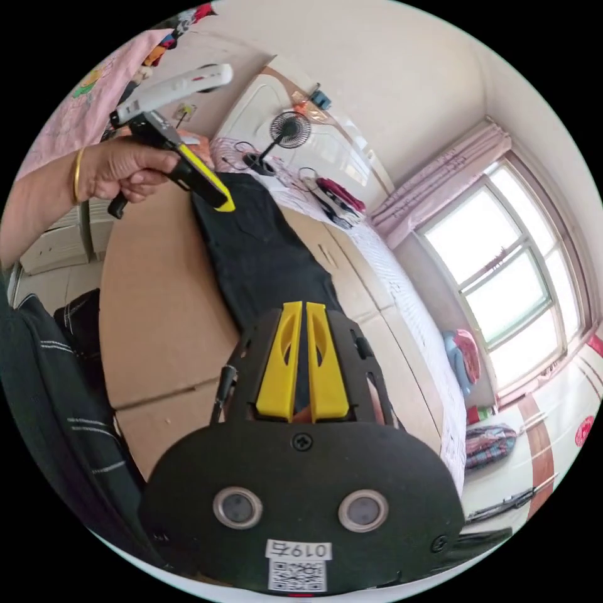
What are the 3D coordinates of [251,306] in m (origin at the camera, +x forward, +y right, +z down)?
(0.316, -0.096, 0.005)

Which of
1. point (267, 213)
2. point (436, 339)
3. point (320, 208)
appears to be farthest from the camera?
point (436, 339)

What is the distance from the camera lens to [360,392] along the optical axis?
64mm

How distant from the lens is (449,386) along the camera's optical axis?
3.871 feet

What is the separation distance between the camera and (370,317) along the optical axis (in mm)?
669

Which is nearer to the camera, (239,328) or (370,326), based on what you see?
(239,328)

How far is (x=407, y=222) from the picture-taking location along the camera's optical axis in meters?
2.150

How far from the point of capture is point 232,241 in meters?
0.357

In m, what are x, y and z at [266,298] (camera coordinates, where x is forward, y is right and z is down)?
(0.346, -0.075, -0.010)

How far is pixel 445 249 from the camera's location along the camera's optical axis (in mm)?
2242

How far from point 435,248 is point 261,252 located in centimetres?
307.8

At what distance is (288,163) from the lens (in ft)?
3.747

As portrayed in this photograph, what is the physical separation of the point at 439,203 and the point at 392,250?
1045mm

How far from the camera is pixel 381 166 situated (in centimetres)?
164.5

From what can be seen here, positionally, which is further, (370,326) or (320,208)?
(320,208)

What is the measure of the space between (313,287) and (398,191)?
2707 mm

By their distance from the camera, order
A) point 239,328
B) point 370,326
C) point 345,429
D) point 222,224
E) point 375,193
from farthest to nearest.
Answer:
point 375,193, point 370,326, point 222,224, point 239,328, point 345,429

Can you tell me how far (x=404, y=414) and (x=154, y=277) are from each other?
2.587 feet

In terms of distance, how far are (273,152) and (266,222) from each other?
3.362 ft

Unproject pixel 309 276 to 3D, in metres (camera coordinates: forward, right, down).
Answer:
(0.489, 0.016, -0.077)

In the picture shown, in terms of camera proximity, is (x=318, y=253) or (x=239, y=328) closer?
(x=239, y=328)

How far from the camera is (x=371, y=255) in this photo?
4.533ft

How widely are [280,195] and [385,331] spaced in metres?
0.819
